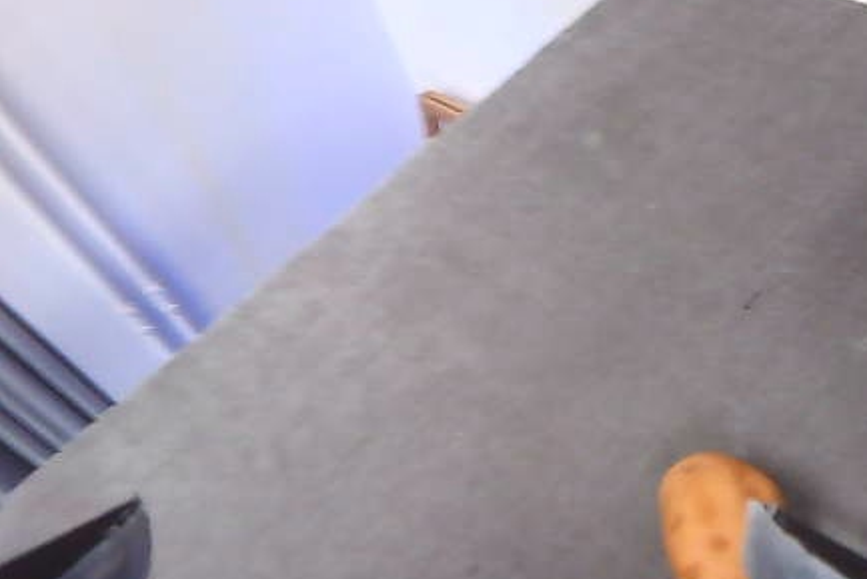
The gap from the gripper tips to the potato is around 33.3cm.
